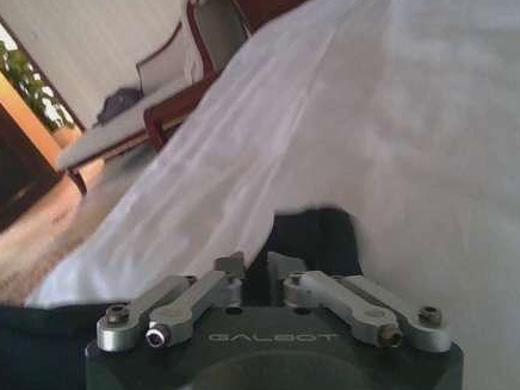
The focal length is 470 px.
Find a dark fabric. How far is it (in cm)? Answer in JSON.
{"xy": [122, 99], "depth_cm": 378.1}
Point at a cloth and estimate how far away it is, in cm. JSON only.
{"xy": [437, 99], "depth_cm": 44.8}
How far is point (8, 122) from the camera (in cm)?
464.8
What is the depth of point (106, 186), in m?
3.638
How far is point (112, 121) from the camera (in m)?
3.665
